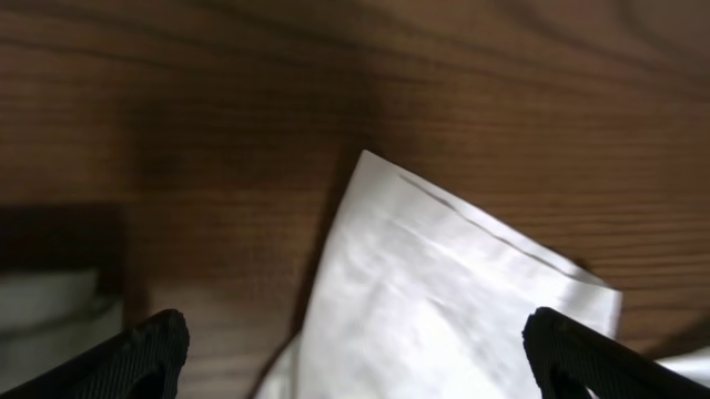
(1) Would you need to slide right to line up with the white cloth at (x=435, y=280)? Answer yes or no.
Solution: Yes.
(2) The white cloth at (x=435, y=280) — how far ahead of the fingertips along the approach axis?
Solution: 0.071 m.
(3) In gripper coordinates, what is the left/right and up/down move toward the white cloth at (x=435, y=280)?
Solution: 0.039 m right and 0.042 m down.
